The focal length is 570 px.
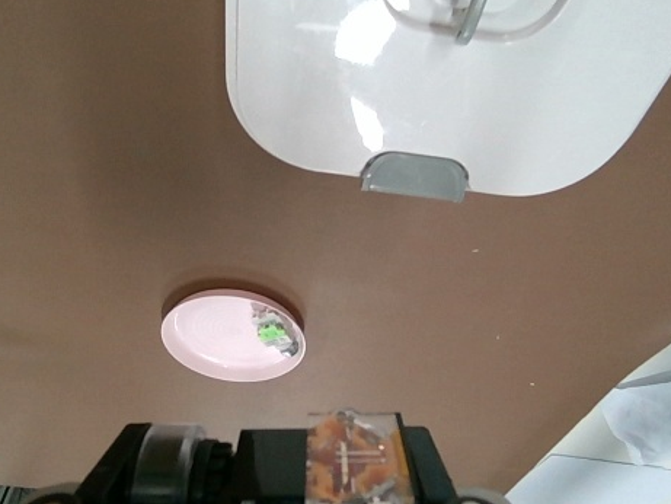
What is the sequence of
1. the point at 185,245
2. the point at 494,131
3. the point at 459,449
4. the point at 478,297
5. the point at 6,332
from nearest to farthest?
the point at 494,131 → the point at 185,245 → the point at 478,297 → the point at 6,332 → the point at 459,449

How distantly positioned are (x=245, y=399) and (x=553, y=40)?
27.42 inches

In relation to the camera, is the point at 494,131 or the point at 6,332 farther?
the point at 6,332

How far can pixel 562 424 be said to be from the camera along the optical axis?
885 mm

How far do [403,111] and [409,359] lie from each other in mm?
502

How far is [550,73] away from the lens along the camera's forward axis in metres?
0.304

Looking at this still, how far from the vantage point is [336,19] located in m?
0.284

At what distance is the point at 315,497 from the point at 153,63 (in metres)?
0.425

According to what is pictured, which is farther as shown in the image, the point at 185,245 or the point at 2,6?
the point at 185,245

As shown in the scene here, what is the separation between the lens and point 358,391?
827mm

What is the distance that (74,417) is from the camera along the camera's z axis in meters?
0.904

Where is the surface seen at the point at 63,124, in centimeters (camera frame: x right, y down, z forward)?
(-24.8, -11.6, 50.1)

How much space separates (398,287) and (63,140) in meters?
0.385

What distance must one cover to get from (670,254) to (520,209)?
18.3 centimetres

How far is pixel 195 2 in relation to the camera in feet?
1.385

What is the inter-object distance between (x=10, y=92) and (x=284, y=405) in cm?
57.2

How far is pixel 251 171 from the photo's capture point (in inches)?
21.18

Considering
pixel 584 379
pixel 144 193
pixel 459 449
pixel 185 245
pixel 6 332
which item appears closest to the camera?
pixel 144 193

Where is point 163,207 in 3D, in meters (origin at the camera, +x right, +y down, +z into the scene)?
(-0.177, -0.045, 0.571)

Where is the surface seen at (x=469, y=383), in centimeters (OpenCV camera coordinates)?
(18.8, 18.6, 80.4)

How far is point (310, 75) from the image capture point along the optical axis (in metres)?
0.305

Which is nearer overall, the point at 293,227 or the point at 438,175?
the point at 438,175

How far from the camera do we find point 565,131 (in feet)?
1.080
